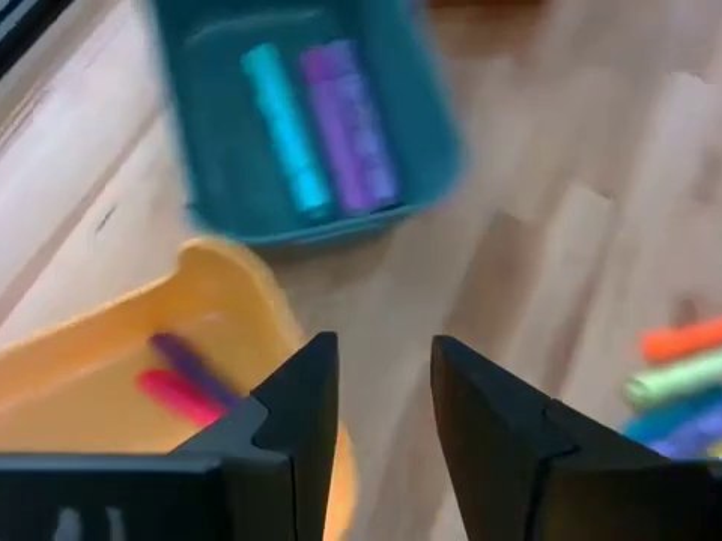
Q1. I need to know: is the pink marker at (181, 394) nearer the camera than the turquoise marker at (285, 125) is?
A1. yes

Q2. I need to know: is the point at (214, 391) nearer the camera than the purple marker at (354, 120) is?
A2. yes

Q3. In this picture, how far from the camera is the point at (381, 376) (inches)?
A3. ~11.4 in

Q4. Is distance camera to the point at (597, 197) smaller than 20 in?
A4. yes

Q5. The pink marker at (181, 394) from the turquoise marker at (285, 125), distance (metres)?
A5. ~0.170 m

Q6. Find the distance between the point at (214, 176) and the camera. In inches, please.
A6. ~11.8 in

